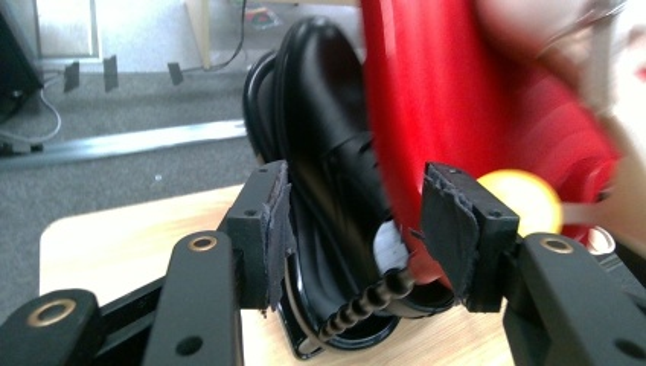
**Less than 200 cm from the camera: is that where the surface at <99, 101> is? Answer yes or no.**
Yes.

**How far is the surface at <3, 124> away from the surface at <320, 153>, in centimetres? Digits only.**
140.1

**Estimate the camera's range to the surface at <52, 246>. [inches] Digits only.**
15.0

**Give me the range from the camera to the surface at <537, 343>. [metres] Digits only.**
0.065

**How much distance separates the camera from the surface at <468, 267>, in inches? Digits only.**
3.1

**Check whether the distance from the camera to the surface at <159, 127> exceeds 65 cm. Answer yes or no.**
Yes.

